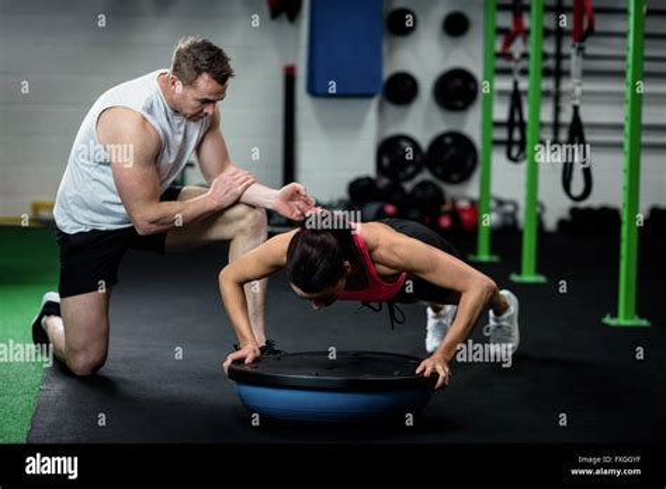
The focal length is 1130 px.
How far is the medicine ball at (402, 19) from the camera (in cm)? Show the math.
Edge pixels: (385, 21), (416, 21)
Real size ~ 24.5 cm
Size in the image = 416 - 385 = 31 px
Depth = focal length * real size / size in the image = 1130 * 24.5 / 31 = 893.1 cm
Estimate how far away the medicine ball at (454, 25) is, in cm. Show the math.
Edge pixels: (442, 24), (470, 24)
Real size ~ 21.8 cm
Size in the image = 470 - 442 = 28 px
Depth = focal length * real size / size in the image = 1130 * 21.8 / 28 = 879.8 cm
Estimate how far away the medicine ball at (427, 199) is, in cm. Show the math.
Edge pixels: (408, 196), (445, 196)
Real size ~ 27.8 cm
Size in the image = 445 - 408 = 37 px
Depth = focal length * real size / size in the image = 1130 * 27.8 / 37 = 849.0 cm
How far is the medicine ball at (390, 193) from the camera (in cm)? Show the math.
Edge pixels: (377, 185), (406, 194)
Real size ~ 22.6 cm
Size in the image = sqrt((406 - 377)**2 + (194 - 185)**2) = 30 px
Depth = focal length * real size / size in the image = 1130 * 22.6 / 30 = 851.3 cm
